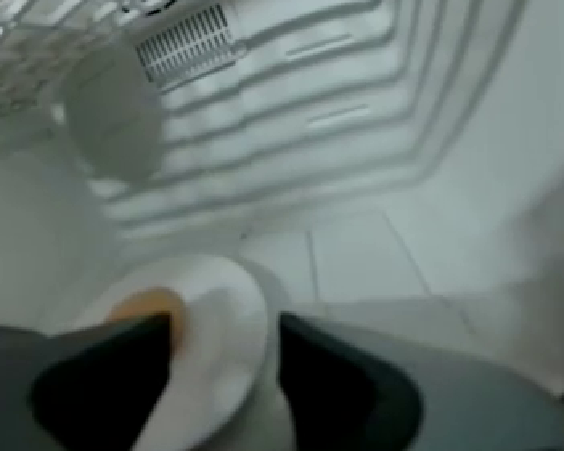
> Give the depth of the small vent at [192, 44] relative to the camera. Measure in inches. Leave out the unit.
6.2
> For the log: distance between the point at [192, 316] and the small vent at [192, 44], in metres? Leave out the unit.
0.214
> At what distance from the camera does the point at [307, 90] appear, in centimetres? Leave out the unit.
18.5
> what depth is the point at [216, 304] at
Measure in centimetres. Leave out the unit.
15.3
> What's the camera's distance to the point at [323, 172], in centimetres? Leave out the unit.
22.6
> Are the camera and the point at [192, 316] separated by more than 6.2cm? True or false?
True.
